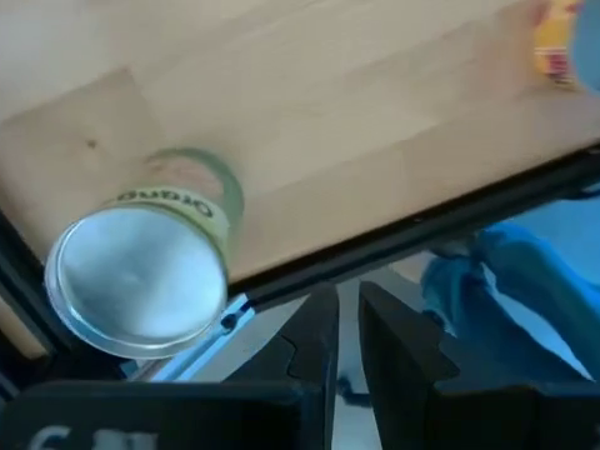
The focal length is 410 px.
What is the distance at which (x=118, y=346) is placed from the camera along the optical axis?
0.554 ft

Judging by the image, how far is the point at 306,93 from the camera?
22.8 cm

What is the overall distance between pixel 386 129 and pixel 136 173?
0.481 ft

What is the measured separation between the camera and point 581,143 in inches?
9.78

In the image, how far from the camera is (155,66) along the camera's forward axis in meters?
0.217

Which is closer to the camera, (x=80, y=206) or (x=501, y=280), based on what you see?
(x=80, y=206)

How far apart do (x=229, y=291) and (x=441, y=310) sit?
2.817ft

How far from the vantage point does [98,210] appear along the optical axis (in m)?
0.148

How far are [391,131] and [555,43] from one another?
0.093 meters

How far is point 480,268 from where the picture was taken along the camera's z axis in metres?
1.035

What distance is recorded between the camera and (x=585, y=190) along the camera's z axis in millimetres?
256

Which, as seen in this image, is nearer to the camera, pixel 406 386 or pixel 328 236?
pixel 406 386

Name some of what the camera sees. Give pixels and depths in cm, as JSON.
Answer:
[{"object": "frame rail", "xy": [465, 214], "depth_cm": 25.9}, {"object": "silver-topped green can", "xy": [139, 275], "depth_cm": 15.7}]

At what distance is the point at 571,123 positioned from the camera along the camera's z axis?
0.796ft

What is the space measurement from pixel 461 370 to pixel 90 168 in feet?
0.775

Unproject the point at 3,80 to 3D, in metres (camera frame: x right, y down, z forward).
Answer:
(-0.157, -0.077, 0.215)

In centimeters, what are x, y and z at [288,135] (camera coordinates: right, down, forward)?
(-0.7, -5.2, 23.7)

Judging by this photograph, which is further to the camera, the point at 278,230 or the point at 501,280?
the point at 501,280
